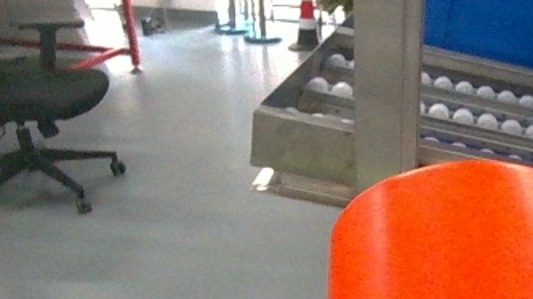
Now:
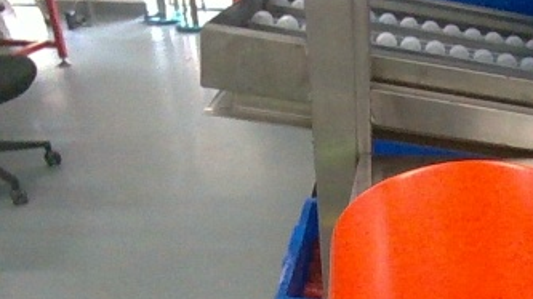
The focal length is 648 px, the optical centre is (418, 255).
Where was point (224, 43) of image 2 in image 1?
[274, 127]
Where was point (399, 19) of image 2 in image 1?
[454, 84]
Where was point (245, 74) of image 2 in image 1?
[295, 157]
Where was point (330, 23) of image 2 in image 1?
[380, 120]
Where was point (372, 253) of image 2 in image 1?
moved
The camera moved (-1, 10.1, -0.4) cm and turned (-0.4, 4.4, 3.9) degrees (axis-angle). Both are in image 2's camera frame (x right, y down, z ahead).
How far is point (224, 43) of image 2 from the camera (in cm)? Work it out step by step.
In image 1: (274, 127)
Lens distortion: small
Corrected for the turn = (274, 127) rotated by (0.4, -4.4, -3.9) degrees = (212, 132)
Shift in y = 132 - 43 = 89 px
Pixels from centre = 132 - 255 = -123 px
Depth = (focal length · move down - pixels from centre · move ahead) / shift = (648 · 10.1 - (-123) · (-0.4)) / 89 = (6544.8 - 49.2) / 89 = 6495.6 / 89 = 73.0 cm
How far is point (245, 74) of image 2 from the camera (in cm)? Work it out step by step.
In image 1: (295, 157)
Lens distortion: small
Corrected for the turn = (295, 157) rotated by (0.4, -4.4, -3.9) degrees = (236, 161)
Shift in y = 161 - 74 = 87 px
Pixels from centre = 161 - 255 = -94 px
Depth = (focal length · move down - pixels from centre · move ahead) / shift = (648 · 10.1 - (-94) · (-0.4)) / 87 = (6544.8 - 37.6) / 87 = 6507.2 / 87 = 74.8 cm
